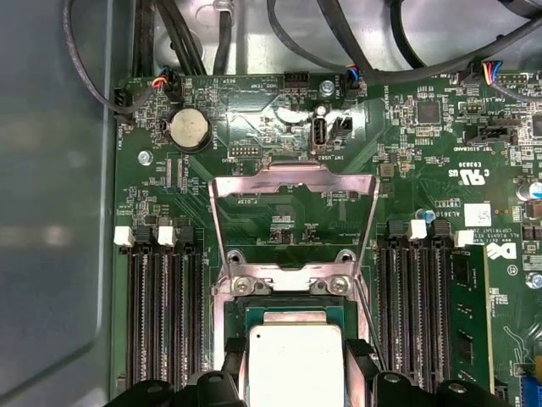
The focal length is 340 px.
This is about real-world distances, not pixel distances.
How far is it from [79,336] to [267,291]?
0.281ft

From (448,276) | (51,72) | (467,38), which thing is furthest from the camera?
(467,38)

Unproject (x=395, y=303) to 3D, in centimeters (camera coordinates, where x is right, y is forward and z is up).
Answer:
(6.1, 16.2, -4.6)

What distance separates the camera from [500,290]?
0.539 ft

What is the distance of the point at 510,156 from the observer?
0.169 m

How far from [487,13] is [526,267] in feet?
0.467

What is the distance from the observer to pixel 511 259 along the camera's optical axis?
0.542ft

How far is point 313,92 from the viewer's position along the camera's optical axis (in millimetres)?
174

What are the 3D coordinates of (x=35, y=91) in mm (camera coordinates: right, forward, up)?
(-86, 122, 43)

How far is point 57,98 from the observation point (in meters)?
0.134

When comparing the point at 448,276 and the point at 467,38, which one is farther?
the point at 467,38

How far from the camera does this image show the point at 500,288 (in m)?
0.164

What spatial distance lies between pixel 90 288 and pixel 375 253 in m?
0.137

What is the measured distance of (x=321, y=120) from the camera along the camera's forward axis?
0.159 meters

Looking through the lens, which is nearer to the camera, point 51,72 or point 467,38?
point 51,72

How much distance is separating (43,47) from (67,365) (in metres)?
0.127

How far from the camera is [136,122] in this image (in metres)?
0.176
